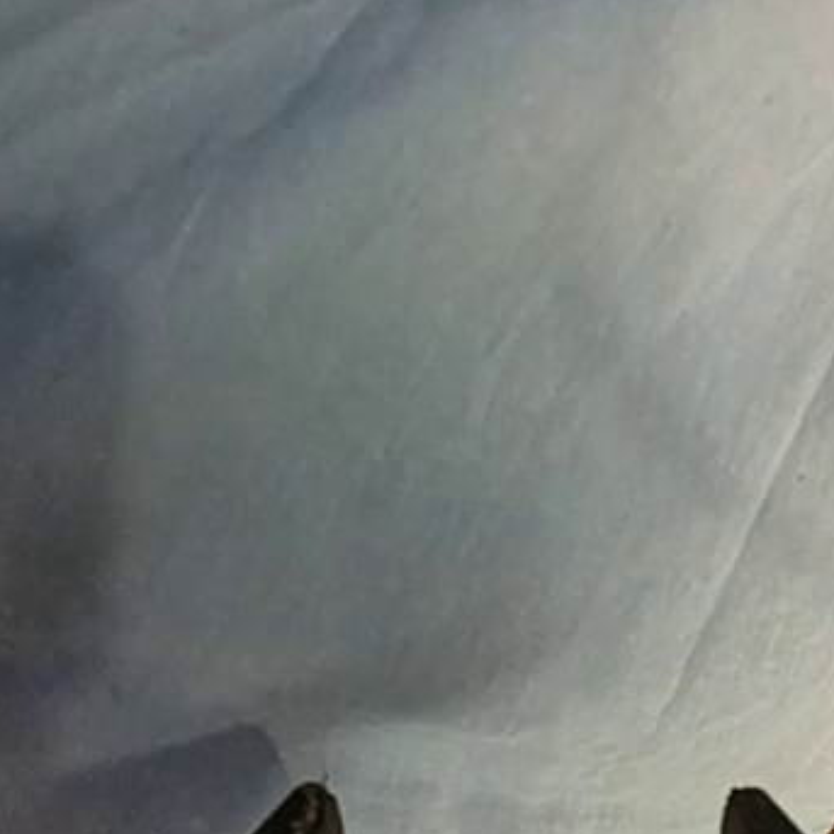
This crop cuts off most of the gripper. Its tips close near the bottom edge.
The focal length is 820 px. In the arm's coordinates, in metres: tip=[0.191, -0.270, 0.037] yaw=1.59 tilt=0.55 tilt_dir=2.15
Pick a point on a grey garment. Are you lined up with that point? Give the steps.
Grey garment: at (531, 249)
Going straight down, the gripper lands at: (442, 725)
Error right in the picture ≈ 0.014 m
Error up in the picture ≈ 0.072 m
Picture right, in the arm's axes = (cos(yaw), sin(yaw)) = (cos(1.59), sin(1.59)) = (-0.019, 1.000)
Picture up, in the arm's axes = (-sin(yaw), cos(yaw)) = (-1.000, -0.019)
Move = error right · picture right + error up · picture up = 0.014 · (-0.019, 1.000) + 0.072 · (-1.000, -0.019) = (-0.072, 0.013) m
New position = tip + move = (0.191, -0.270) + (-0.072, 0.013) = (0.119, -0.257) m
Distance to move = √((-0.072)² + 0.013²) = 0.073 m
Lined up (within 0.02 m)? 0.073 ≥ 0.02, so no
